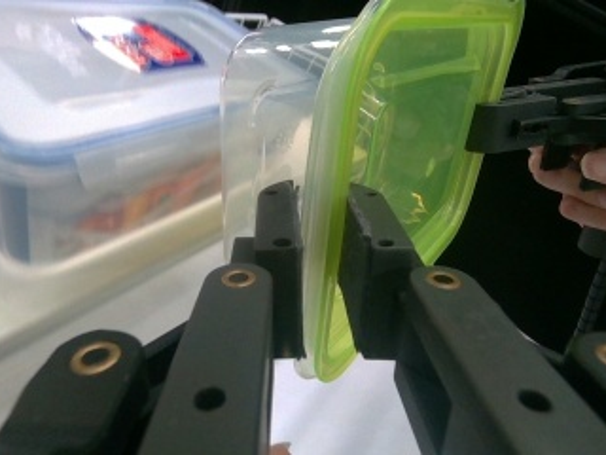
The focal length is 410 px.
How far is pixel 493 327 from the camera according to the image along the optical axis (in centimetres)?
6.5

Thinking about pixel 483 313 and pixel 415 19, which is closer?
pixel 483 313

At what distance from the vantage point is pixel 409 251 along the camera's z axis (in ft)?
0.27

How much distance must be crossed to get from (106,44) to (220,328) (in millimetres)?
184

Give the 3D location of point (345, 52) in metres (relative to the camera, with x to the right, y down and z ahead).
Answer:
(0.010, -0.041, 0.095)

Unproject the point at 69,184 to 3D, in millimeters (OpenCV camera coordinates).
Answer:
(-85, -15, 145)

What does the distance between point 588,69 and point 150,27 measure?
245 millimetres

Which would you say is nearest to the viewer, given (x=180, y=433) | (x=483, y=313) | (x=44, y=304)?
(x=180, y=433)

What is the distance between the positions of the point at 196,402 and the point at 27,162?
0.391 ft

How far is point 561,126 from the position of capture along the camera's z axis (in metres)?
0.19

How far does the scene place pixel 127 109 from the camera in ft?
0.53

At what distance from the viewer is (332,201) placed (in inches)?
4.05

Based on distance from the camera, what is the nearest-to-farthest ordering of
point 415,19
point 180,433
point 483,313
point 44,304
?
point 180,433
point 483,313
point 415,19
point 44,304

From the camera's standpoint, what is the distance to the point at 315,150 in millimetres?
101

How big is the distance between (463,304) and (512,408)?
0.073ft

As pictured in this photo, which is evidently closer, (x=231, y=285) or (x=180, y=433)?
(x=180, y=433)

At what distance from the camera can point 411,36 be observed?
15.2 centimetres

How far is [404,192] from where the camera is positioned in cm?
19.5

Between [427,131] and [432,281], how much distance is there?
12.6 centimetres

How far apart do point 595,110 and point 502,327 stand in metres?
0.17

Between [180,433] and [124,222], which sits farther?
[124,222]

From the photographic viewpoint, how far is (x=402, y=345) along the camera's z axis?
0.275 ft

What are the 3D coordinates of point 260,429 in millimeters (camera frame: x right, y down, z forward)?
(-5, 24, 48)
